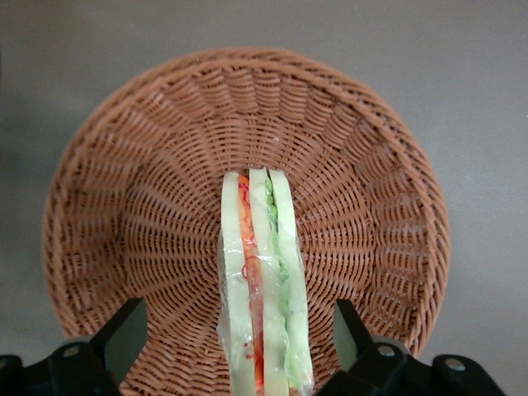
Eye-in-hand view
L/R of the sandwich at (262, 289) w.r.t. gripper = Right.
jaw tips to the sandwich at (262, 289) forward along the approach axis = 3 cm.
